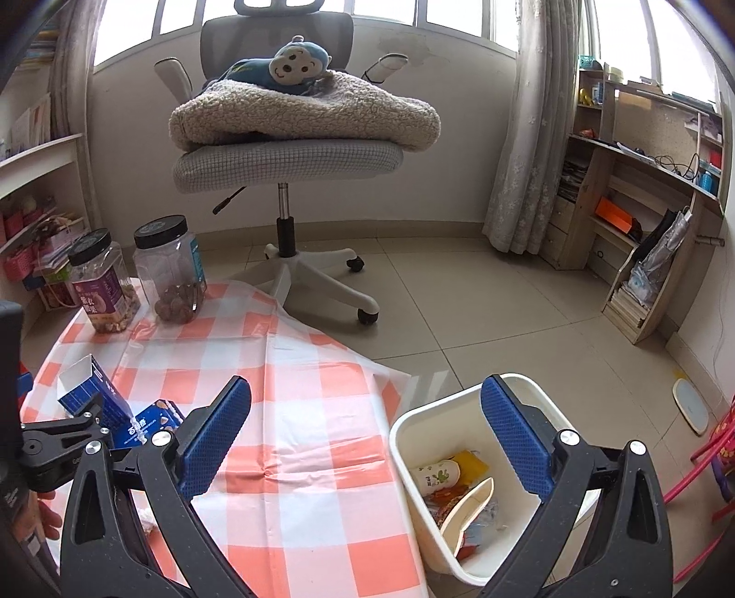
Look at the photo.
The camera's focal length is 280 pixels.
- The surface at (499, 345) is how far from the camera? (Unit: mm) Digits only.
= 783
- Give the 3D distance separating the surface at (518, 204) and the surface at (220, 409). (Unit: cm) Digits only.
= 133.5
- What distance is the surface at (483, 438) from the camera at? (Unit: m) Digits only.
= 0.392
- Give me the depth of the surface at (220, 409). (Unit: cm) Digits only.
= 8.3
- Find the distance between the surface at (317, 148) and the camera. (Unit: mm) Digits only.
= 434
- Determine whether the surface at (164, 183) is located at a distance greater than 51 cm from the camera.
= yes
